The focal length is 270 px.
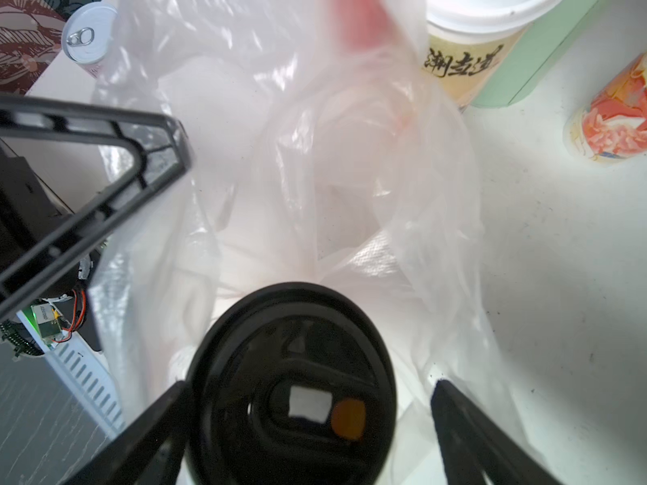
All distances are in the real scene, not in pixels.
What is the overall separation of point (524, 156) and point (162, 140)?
33.5 centimetres

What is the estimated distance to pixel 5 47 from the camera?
37.9 cm

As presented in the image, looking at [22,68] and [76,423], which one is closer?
[76,423]

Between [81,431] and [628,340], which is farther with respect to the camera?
[81,431]

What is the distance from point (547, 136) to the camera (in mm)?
291

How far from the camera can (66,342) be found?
0.30 m

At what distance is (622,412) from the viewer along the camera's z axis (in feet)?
0.81

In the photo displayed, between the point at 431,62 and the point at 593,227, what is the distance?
23.6 cm

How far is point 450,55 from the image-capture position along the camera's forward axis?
16.0 cm

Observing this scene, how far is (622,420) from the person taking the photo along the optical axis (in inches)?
9.75

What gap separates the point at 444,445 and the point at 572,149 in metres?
0.32

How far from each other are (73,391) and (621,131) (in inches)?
23.08

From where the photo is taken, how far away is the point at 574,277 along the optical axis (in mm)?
268

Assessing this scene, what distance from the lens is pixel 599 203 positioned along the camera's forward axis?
0.28 m

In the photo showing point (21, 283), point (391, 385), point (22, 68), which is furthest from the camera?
point (22, 68)

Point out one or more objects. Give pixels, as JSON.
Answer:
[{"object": "black lid", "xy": [291, 378]}]

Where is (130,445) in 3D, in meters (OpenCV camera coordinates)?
(-0.047, 0.046, 0.065)

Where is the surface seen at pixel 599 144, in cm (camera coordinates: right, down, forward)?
(25.2, -8.3, 25.8)
